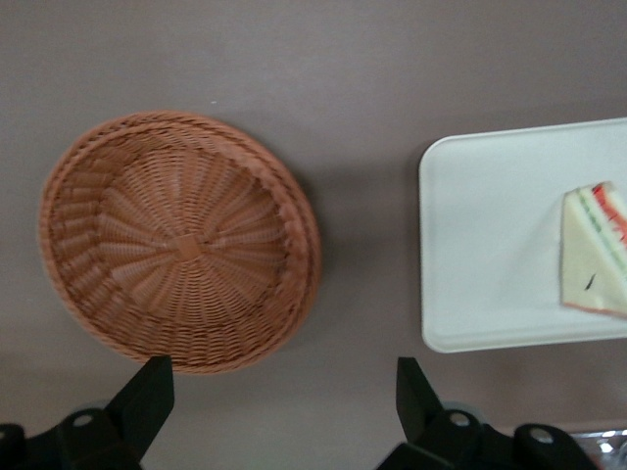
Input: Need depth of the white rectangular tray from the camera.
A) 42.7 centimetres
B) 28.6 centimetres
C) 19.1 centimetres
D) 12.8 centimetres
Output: A
